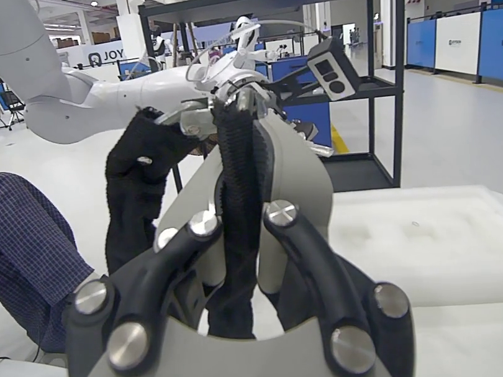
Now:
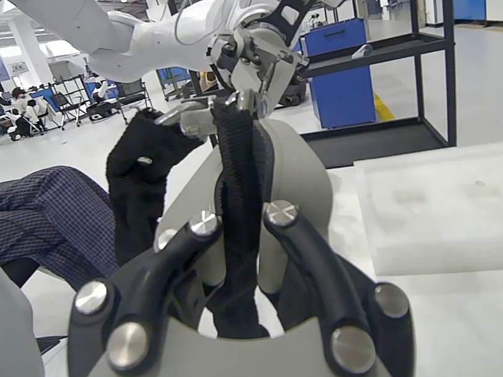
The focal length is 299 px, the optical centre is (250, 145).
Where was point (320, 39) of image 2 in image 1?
[286, 69]
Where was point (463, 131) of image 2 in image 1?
[407, 170]
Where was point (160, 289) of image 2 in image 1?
on the gripper
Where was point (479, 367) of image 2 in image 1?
out of view
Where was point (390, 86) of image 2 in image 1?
[346, 120]
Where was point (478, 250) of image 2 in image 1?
[411, 287]
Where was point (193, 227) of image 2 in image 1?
on the gripper
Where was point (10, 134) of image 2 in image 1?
out of view
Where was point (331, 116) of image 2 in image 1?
hidden
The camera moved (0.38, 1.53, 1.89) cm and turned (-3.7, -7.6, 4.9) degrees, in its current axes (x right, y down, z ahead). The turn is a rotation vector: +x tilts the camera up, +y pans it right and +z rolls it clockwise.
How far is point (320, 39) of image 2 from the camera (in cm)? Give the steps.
Match in image 1: (286, 69)
Lens distortion: small
Corrected for the turn = (286, 69) rotated by (3.7, 7.6, -4.9) degrees = (320, 41)
Disparity in y = 41 - 39 = 2 px, too small to triangulate
Depth by eye ≈ 215.1 cm
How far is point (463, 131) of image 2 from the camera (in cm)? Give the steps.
Match in image 1: (407, 170)
Lens distortion: too large to triangulate
Depth by eye ≈ 185.2 cm
